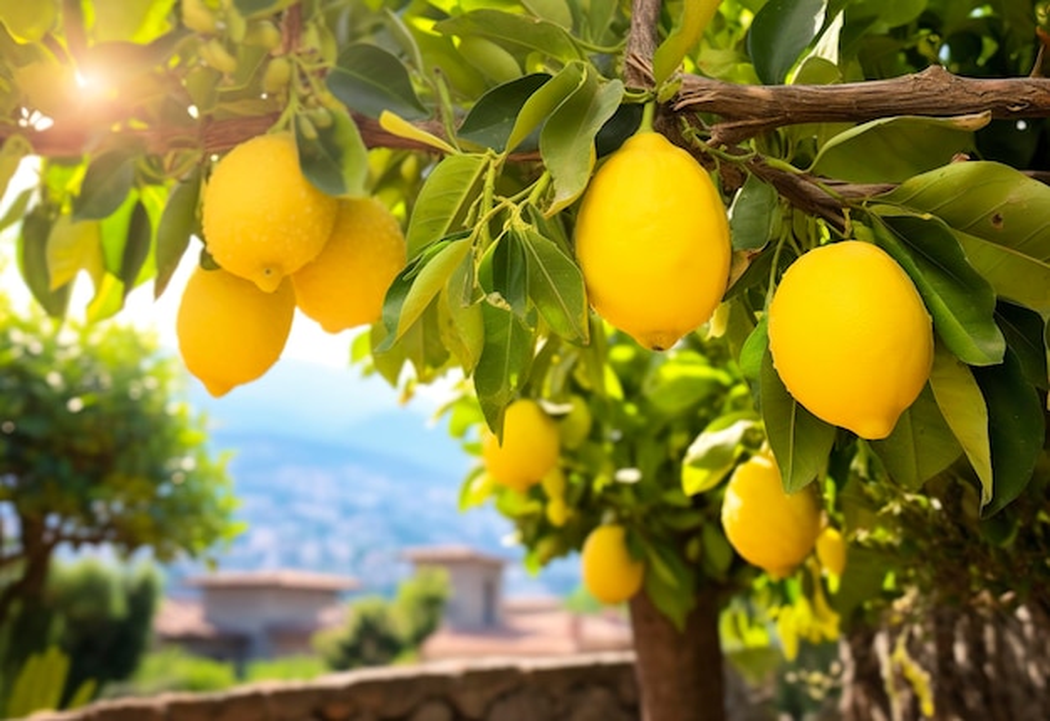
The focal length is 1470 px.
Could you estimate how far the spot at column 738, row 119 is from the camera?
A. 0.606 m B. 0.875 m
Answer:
A. 0.606 m
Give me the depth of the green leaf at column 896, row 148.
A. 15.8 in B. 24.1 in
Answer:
B. 24.1 in
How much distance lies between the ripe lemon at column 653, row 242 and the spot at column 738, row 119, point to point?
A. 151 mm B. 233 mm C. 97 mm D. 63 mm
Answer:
D. 63 mm
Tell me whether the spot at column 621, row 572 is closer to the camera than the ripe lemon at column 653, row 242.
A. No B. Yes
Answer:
A. No
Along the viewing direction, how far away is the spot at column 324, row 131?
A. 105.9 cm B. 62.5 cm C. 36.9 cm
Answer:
B. 62.5 cm
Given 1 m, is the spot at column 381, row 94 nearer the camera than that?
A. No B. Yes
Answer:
B. Yes
